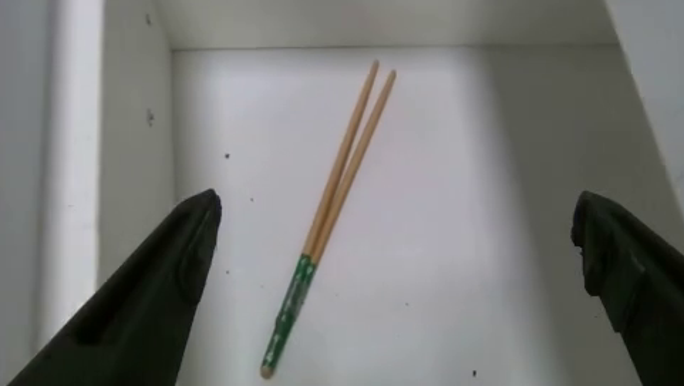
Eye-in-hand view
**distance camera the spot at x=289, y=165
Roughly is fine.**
About 32 cm

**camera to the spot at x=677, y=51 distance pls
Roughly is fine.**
About 14 cm

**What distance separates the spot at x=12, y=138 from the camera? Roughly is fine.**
About 15 cm

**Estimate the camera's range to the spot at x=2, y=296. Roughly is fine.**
About 13 cm

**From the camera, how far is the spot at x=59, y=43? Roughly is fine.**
About 18 cm

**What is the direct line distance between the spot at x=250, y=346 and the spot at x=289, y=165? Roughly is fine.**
About 12 cm

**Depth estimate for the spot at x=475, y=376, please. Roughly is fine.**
About 28 cm

